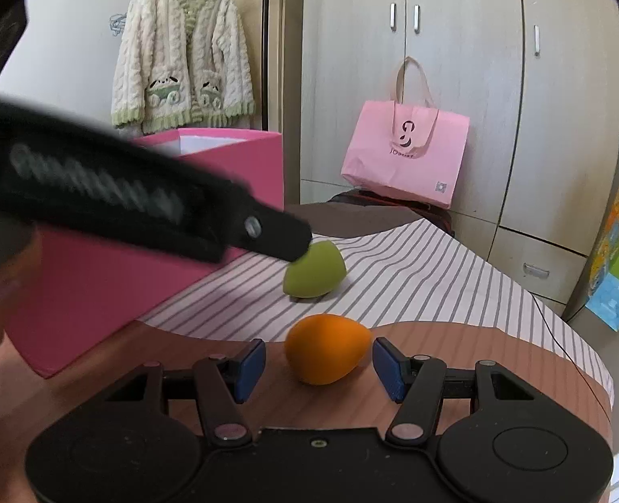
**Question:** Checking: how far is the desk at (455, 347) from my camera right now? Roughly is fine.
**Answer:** Approximately 19 cm.

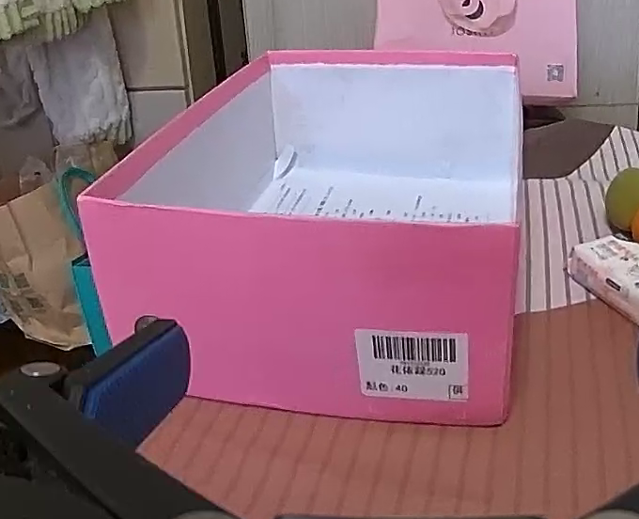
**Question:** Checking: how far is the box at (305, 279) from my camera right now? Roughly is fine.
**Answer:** Approximately 30 cm.

